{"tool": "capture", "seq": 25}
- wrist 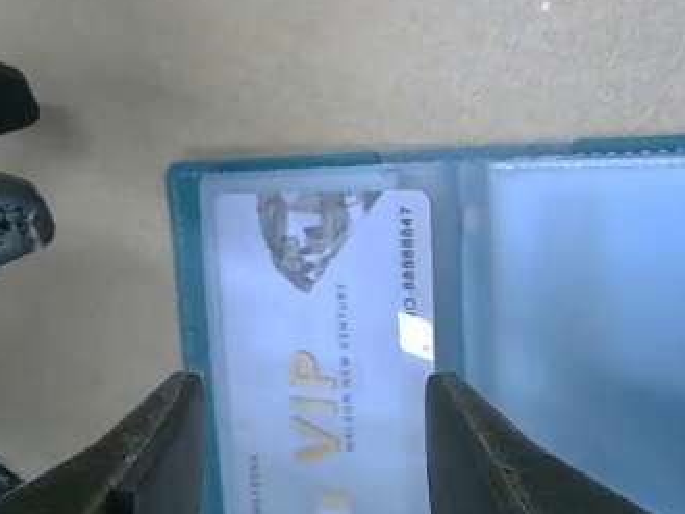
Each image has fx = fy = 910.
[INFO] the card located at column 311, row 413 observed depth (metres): 0.209
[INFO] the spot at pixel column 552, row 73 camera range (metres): 0.180
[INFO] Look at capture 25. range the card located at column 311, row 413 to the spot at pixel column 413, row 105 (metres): 0.073
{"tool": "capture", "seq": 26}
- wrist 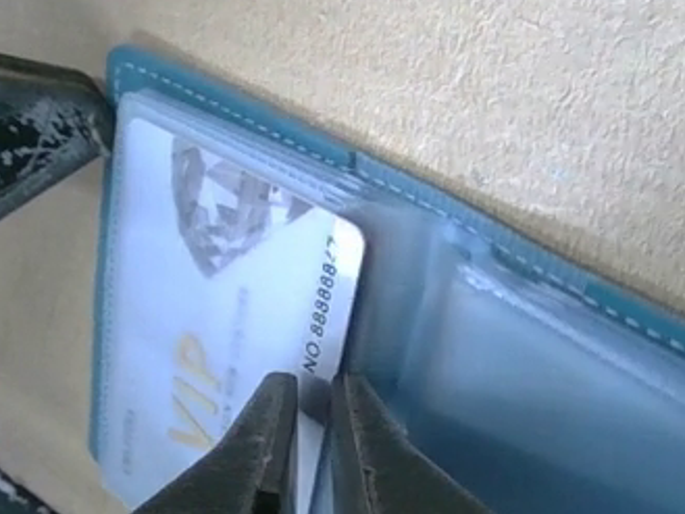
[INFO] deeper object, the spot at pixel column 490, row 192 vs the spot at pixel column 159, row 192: spot at pixel column 159, row 192
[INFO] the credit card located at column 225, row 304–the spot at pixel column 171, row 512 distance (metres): 0.074
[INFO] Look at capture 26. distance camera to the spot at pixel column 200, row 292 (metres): 0.161
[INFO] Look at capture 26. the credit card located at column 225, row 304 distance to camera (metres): 0.158
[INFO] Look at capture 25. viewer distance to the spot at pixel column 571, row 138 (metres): 0.180
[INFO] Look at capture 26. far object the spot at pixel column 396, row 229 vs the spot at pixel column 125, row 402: spot at pixel column 125, row 402
